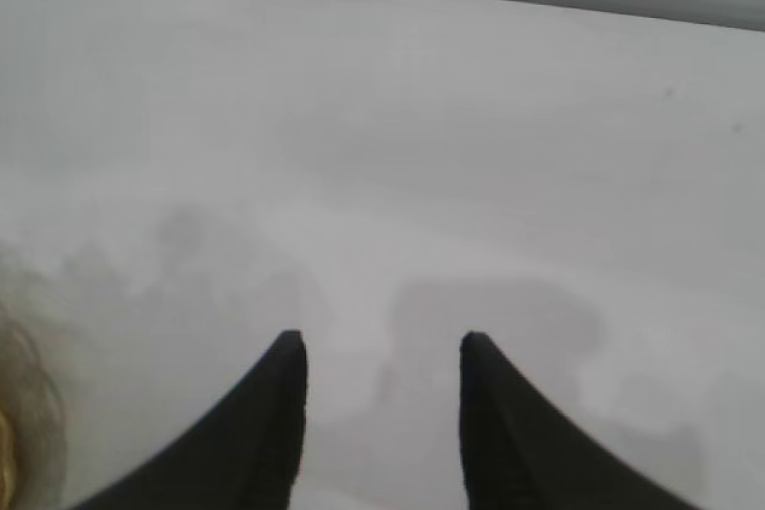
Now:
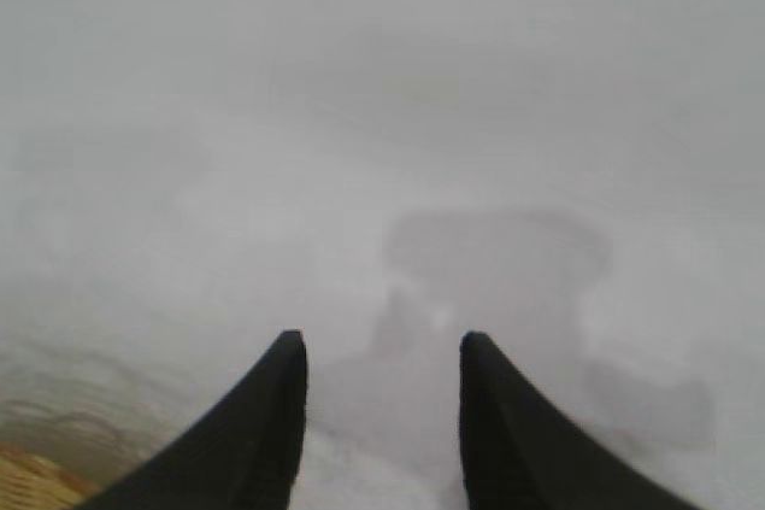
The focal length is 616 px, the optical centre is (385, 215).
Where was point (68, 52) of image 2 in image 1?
[86, 158]
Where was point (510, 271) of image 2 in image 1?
hidden
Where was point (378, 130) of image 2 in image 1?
[374, 230]
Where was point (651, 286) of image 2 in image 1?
[633, 380]
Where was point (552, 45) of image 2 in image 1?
[532, 154]
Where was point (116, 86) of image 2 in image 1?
[130, 189]
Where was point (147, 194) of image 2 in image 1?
[155, 291]
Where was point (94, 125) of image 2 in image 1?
[108, 226]
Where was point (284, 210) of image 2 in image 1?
[285, 306]
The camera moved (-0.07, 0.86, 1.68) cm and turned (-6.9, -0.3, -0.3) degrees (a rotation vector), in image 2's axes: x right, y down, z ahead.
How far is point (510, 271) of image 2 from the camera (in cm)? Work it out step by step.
Match in image 1: hidden, so can't triangulate
Estimated depth ~ 22.6 cm
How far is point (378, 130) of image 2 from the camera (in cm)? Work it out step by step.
Match in image 1: (374, 230)
Lens distortion: small
Corrected for the turn = (374, 230) rotated by (6.9, 0.3, 0.3) degrees = (377, 156)
Parallax in y = 156 - 130 = 26 px
Pixels from centre = 156 - 215 = -59 px
Depth = (focal length * move down - pixels from centre * move ahead) / parallax = (616 * 0.86 - (-59) * 1.68) / 26 = (529.76 - (-99.12)) / 26 = 628.88 / 26 = 24.2 cm
